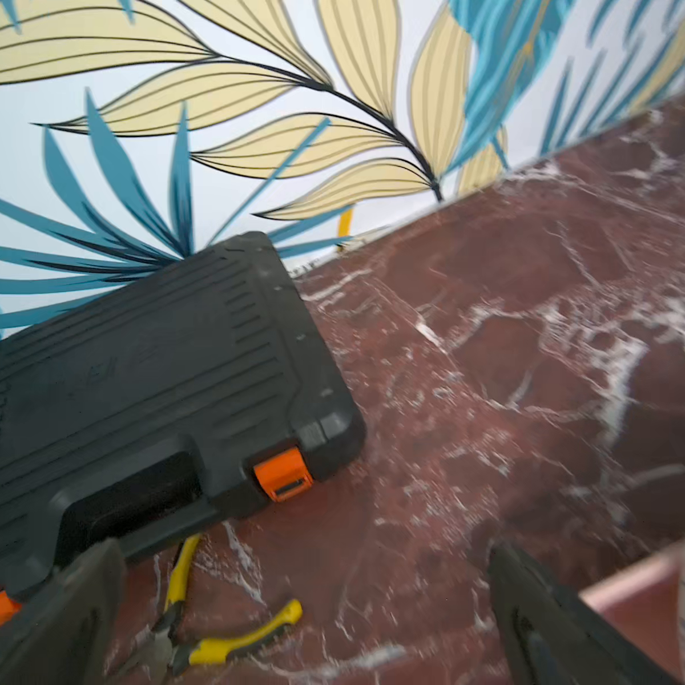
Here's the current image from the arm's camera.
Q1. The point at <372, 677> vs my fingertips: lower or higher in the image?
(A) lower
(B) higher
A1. (A)

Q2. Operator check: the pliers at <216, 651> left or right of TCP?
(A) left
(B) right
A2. (A)

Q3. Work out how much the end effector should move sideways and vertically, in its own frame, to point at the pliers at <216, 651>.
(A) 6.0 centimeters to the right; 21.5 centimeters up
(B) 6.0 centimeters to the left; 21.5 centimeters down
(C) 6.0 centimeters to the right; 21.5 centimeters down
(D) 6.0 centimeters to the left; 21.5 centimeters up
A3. (B)

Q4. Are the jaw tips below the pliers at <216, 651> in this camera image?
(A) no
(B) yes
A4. (A)

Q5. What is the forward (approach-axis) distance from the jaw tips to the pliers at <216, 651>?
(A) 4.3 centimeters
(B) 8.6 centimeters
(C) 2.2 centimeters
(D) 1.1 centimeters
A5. (B)

